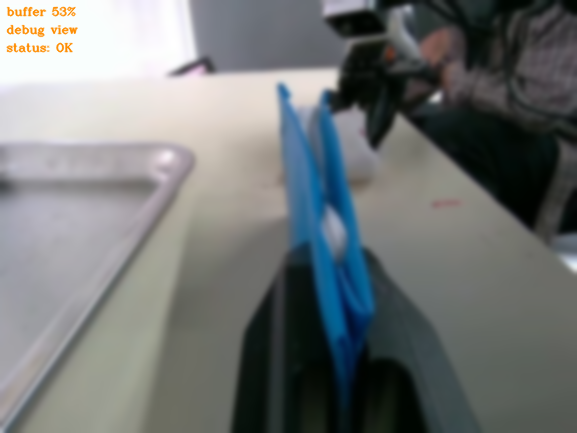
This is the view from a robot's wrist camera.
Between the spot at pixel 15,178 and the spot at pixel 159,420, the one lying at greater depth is the spot at pixel 15,178.
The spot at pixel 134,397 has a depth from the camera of 0.135 metres.
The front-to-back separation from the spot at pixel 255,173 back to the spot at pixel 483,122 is 0.504 metres.
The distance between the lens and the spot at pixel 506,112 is 0.806 metres.
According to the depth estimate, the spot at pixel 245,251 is 0.209 metres from the camera.
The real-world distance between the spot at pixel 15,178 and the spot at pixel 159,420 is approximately 0.288 metres.
